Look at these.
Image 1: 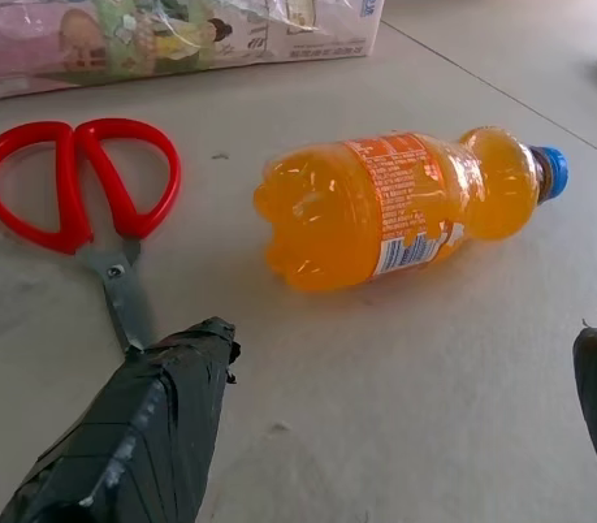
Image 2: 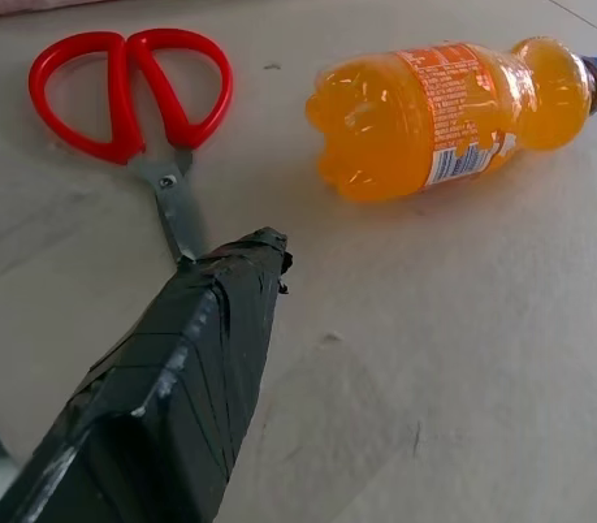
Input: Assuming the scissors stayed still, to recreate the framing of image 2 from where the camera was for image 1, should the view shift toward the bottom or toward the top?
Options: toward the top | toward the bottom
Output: toward the bottom
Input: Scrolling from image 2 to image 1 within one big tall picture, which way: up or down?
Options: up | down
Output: up
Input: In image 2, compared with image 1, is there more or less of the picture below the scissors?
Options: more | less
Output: more
